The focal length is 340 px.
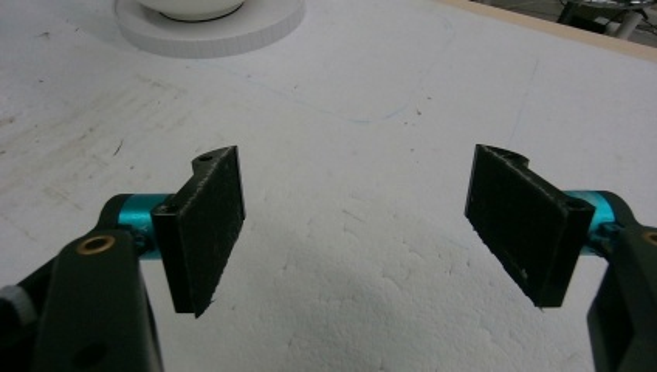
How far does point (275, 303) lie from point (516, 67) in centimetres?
25.0

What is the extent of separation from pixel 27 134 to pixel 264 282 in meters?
0.185

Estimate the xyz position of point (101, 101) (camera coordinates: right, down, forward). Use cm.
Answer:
(-15.5, -5.8, 22.9)

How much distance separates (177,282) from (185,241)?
0.010 metres

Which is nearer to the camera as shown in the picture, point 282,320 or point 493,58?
point 282,320

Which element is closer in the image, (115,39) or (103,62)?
(103,62)

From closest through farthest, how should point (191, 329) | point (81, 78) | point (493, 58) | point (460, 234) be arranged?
point (191, 329) → point (460, 234) → point (81, 78) → point (493, 58)

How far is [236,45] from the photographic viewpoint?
0.864 ft

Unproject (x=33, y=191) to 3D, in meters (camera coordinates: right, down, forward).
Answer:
(-0.159, 0.003, 0.181)

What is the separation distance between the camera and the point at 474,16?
31.3 cm

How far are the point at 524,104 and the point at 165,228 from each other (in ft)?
0.801

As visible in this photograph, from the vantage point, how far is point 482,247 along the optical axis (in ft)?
0.536

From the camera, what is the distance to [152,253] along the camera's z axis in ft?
0.263

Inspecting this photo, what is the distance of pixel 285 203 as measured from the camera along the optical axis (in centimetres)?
17.8

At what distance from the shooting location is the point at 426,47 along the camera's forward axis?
0.277 metres

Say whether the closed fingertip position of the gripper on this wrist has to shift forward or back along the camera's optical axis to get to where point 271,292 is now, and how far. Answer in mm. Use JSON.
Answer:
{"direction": "forward", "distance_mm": 36}

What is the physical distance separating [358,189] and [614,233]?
0.120 metres

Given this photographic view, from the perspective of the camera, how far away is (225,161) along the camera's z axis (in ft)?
0.327

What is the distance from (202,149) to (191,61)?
100 millimetres

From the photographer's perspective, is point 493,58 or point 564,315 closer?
point 564,315

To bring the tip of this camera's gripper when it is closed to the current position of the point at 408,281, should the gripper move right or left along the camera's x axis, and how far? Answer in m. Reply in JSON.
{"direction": "right", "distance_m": 0.027}

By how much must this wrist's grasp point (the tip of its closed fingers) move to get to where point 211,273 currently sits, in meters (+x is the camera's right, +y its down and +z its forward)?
(-0.039, 0.016, -0.026)

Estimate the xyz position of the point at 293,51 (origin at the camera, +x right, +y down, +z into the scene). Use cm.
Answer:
(-2.8, -10.8, 27.1)

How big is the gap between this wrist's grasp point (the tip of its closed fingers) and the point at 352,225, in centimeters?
6.0

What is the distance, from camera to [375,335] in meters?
0.138

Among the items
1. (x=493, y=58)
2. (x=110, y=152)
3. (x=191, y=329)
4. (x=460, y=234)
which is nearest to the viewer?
(x=191, y=329)

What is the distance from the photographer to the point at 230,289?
0.490 ft
